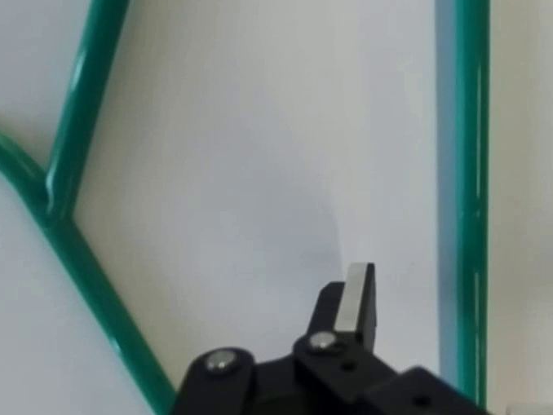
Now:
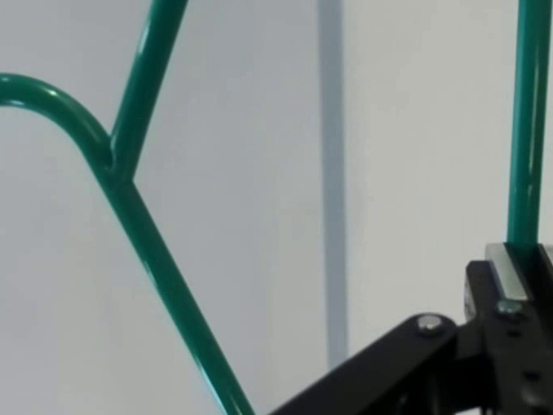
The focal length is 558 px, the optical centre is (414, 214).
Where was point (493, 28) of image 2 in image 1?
[381, 110]
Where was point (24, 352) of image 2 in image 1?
out of view
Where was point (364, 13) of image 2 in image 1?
[169, 100]
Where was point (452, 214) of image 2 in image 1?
hidden
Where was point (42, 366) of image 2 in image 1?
out of view
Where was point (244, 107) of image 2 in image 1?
out of view
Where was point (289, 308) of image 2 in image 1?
out of view
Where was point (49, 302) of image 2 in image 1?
out of view
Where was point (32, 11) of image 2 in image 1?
out of view
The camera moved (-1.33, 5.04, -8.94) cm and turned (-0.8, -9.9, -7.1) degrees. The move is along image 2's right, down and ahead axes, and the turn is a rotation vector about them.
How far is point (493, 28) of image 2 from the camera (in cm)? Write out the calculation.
In image 1: (381, 110)
Lens distortion: small
Corrected for the turn = (381, 110) rotated by (0.8, 9.9, 7.1) degrees = (491, 104)
Parallax in y = 104 − 28 = 76 px
Pixels from centre = 104 − 214 = -110 px
Depth = (focal length × move down − pixels from centre × move ahead) / parallax = (558 × 5.04 − (-110) × (-8.94)) / 76 = (2812.32 − 983.4) / 76 = 1828.92 / 76 = 24.1 cm
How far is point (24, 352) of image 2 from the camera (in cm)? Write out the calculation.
In image 1: out of view, so can't triangulate
Estimated depth ≈ 32.7 cm
